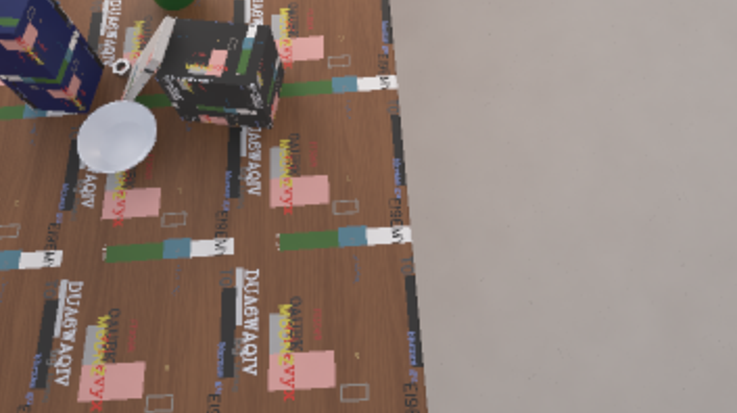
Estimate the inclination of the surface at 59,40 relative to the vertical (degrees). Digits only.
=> 0
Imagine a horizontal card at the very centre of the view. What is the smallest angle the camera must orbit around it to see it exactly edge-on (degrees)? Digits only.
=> 69
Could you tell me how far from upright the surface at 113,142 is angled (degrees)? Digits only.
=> 89
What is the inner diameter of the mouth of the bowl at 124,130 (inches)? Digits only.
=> 3
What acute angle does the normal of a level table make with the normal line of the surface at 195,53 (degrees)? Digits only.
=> 0
